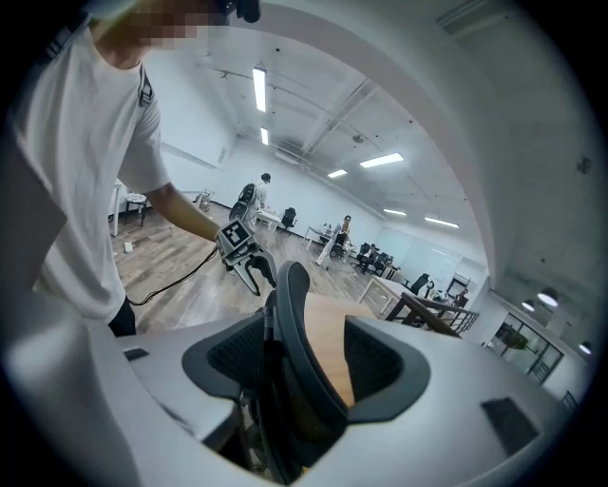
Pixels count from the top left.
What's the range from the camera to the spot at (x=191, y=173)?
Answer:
about 3298 millimeters
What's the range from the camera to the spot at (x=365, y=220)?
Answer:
about 6468 millimeters
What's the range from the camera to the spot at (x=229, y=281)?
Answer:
about 1768 millimeters
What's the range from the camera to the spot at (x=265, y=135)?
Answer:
about 3499 millimeters
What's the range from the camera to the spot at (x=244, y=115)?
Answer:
about 3309 millimeters
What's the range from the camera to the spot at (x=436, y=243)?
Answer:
about 3939 millimeters
